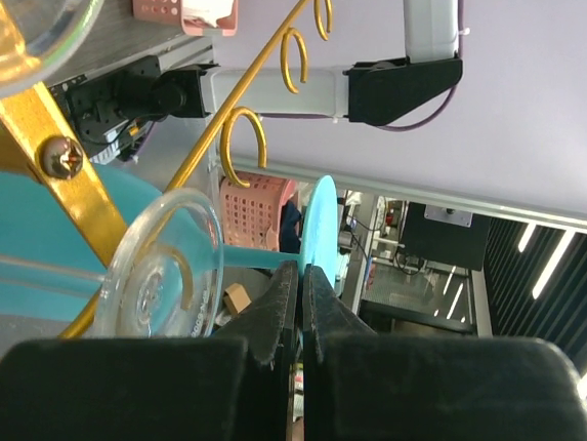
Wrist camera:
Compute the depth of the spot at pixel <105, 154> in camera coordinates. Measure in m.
0.593 m
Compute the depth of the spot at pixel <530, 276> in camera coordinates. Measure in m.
4.132 m
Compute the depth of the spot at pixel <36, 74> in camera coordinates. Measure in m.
0.069 m
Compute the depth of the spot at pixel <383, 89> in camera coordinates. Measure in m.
0.462 m
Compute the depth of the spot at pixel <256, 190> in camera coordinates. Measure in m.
1.003 m
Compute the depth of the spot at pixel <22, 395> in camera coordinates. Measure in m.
0.032 m
